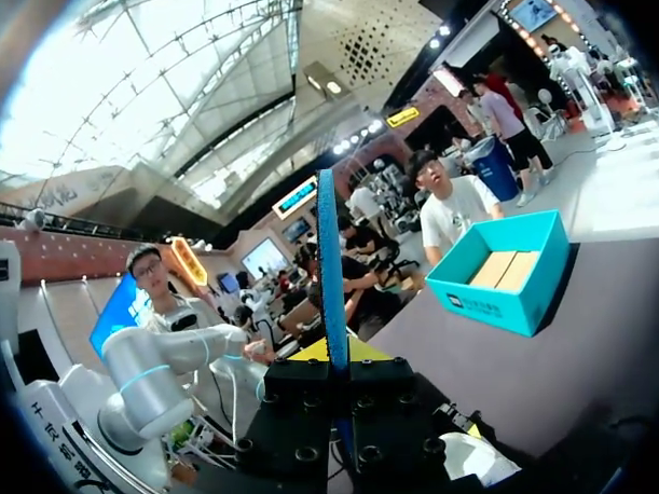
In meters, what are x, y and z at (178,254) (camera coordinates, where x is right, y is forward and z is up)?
(-3.449, 4.356, -0.133)

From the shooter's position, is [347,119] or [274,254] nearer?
[347,119]

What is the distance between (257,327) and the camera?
3.023 meters

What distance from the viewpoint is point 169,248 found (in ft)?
14.314

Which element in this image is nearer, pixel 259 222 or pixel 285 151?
pixel 285 151

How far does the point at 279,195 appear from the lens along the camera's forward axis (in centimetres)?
693.7

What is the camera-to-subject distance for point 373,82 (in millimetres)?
4903

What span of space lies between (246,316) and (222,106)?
14.955 ft

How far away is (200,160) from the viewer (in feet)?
15.618

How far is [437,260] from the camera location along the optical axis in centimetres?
120.5

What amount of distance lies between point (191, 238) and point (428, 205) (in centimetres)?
670.9

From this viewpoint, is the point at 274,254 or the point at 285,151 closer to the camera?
the point at 285,151

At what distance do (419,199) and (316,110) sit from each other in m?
4.180

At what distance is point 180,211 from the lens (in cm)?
506.3

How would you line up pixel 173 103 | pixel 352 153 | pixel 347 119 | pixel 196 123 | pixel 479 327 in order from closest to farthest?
pixel 479 327 → pixel 173 103 → pixel 196 123 → pixel 347 119 → pixel 352 153

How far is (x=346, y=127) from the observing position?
20.013 feet

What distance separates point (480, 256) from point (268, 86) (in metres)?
6.052

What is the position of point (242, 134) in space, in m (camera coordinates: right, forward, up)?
(-2.373, 5.257, 3.029)

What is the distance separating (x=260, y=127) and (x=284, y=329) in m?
5.392

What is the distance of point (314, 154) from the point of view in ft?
21.710

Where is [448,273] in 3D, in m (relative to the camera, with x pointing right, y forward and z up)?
(0.389, 0.670, -0.085)

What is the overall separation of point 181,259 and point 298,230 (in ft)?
11.697

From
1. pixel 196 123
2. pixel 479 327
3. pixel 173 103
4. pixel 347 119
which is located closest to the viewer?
pixel 479 327
